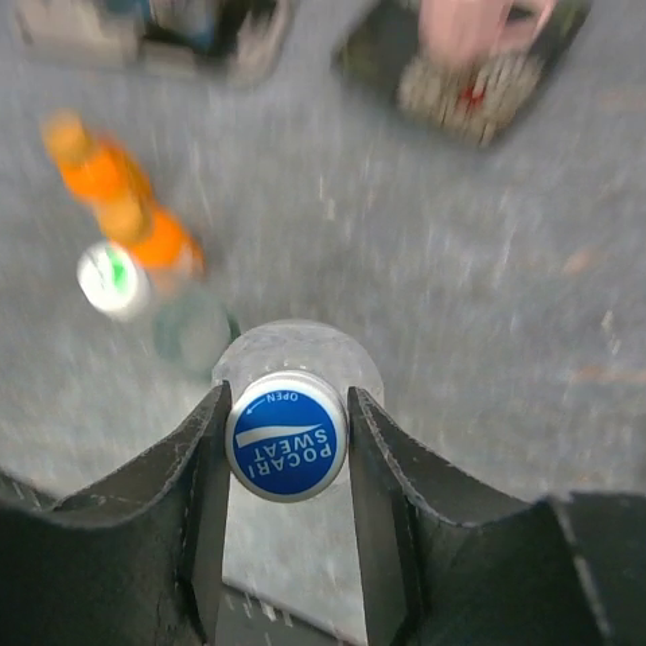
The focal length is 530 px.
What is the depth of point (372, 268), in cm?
49.7
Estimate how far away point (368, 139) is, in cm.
53.0
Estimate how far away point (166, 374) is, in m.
0.505
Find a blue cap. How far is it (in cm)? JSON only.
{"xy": [287, 429], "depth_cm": 12.7}
